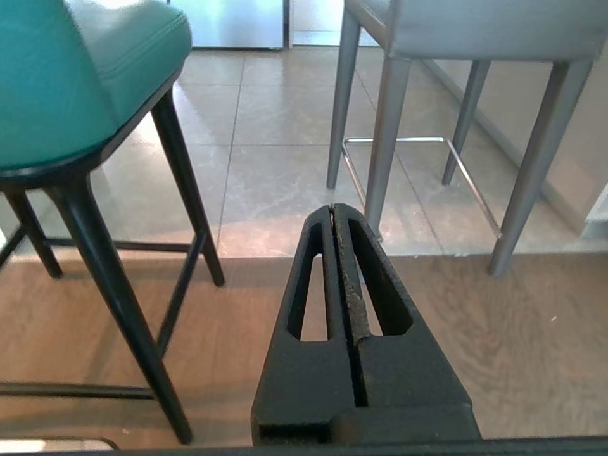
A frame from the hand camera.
The distance from the camera to pixel <462, 56> is 0.692m.
Depth-wise, of pixel <154, 347> and pixel <11, 159>, the nearer is pixel <11, 159>.
From the viewpoint of this photo, pixel <503, 30> is 0.665m away.
The 3D distance between pixel <462, 56> and pixel <198, 302> comes to 0.736m.
The distance between the lens and pixel <519, 47> is 0.686m.
The Euclidean distance from pixel <503, 30> to pixel <505, 339> measures 0.624m.
Measured from the camera, pixel <198, 302> is 0.941m away.
The distance from the camera to pixel <505, 339> is 0.891m.
